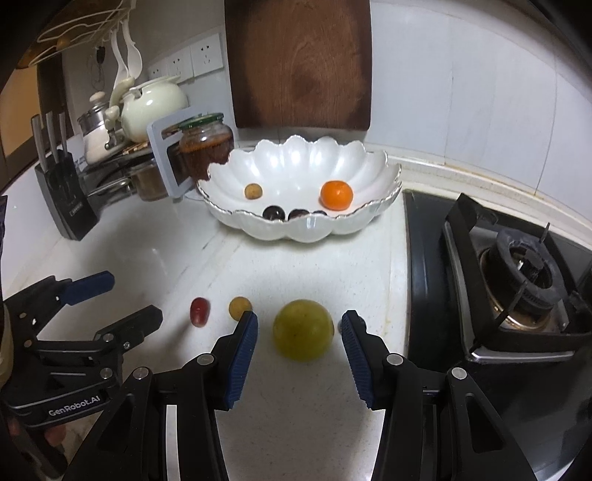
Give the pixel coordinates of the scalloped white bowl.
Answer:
(370, 218)

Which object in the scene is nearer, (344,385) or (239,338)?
(239,338)

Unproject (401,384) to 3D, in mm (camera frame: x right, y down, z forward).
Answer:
(32, 40, 57)

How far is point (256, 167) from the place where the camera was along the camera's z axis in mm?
386

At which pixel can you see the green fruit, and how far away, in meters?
(303,330), 0.153 meters

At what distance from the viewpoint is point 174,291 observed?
0.773ft

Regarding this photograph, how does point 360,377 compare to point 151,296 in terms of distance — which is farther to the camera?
point 151,296

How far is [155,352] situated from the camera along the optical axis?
0.584 ft

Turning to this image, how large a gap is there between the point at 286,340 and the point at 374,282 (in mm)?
118

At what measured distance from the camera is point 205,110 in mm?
409

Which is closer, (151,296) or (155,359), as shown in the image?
(155,359)

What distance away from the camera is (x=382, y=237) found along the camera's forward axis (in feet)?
0.907

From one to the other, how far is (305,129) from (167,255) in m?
0.340

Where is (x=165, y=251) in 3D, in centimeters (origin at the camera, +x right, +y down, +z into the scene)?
(-19.3, -0.4, 29.0)

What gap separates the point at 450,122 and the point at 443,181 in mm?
119

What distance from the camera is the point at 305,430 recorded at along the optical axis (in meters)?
0.130

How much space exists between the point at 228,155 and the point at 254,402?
14.59 inches

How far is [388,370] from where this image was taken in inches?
2.57

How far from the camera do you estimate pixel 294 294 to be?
225mm
